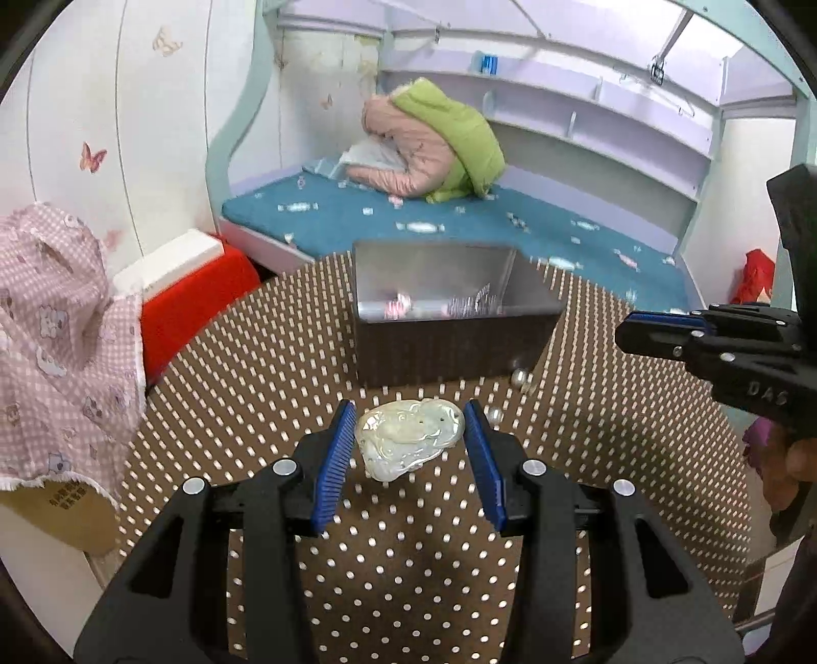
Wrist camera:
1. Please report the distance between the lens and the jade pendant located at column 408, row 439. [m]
Estimated at 0.111 metres.
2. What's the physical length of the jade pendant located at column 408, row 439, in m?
My estimate is 0.042 metres.
